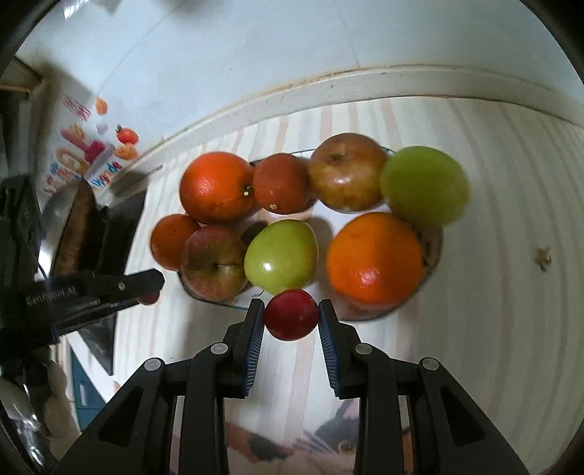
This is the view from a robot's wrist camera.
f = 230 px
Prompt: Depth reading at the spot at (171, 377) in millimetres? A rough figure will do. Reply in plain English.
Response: The picture puts the spot at (171, 377) at a depth of 61 millimetres.

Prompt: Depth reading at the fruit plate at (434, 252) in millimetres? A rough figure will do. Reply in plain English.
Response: The picture puts the fruit plate at (434, 252) at a depth of 137 millimetres.

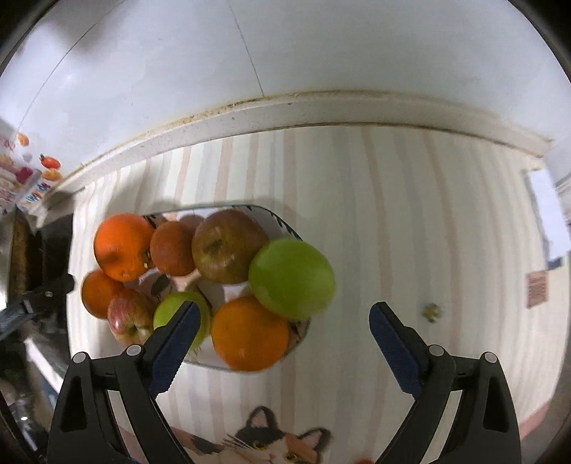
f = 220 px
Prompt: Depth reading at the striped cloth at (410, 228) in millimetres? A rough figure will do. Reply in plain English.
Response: The picture puts the striped cloth at (410, 228) at a depth of 199 millimetres.

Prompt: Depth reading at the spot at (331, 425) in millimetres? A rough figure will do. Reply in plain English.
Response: The picture puts the spot at (331, 425) at a depth of 168 millimetres.

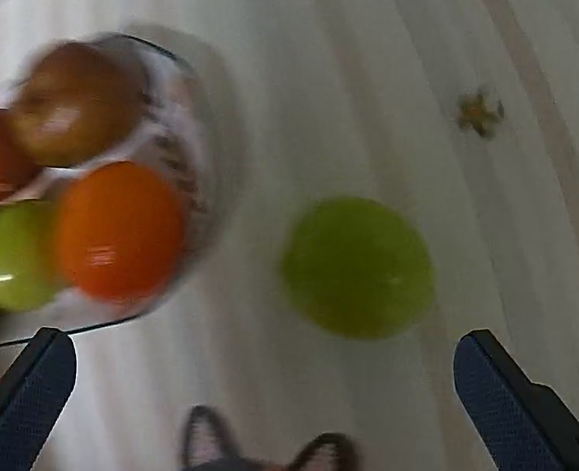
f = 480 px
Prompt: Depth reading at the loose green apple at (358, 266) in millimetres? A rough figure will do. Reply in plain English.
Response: The picture puts the loose green apple at (358, 266) at a depth of 175 millimetres.

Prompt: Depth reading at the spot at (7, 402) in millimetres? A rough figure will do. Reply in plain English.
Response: The picture puts the spot at (7, 402) at a depth of 76 millimetres.

